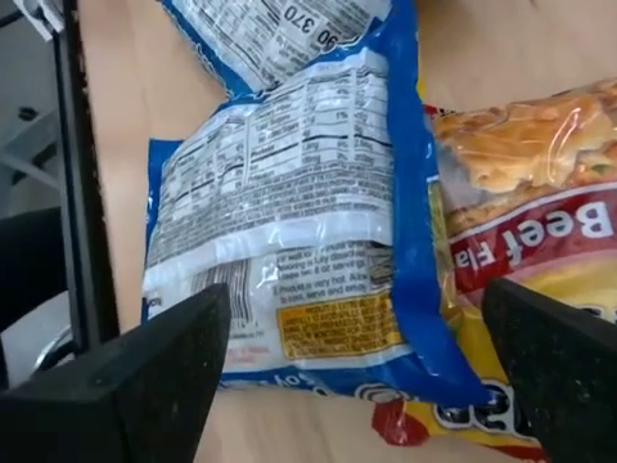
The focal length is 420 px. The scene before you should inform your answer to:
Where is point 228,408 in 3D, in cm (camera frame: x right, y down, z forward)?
(-3.2, 7.0, 16.6)

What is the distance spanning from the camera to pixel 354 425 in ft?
0.462

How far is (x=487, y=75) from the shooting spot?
149 millimetres

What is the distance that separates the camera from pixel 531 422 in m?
0.091

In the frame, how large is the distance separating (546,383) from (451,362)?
0.065 feet

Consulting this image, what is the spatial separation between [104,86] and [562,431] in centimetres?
28.1

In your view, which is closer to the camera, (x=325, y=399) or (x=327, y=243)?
(x=327, y=243)

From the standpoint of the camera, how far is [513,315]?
0.312 ft

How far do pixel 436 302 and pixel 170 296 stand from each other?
94 mm

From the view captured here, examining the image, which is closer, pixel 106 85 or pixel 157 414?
pixel 157 414

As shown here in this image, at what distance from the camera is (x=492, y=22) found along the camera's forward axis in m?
0.153

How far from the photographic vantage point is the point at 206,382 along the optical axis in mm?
89

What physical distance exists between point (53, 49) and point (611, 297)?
1.135ft

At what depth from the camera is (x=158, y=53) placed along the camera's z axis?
241 millimetres

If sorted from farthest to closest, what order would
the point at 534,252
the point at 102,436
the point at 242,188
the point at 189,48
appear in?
the point at 189,48 → the point at 242,188 → the point at 534,252 → the point at 102,436

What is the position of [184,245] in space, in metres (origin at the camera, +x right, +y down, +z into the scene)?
(-0.043, 0.005, 0.146)

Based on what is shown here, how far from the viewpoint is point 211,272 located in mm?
133

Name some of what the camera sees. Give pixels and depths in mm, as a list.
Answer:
- blue-and-white packet [298, 245]: 112 mm
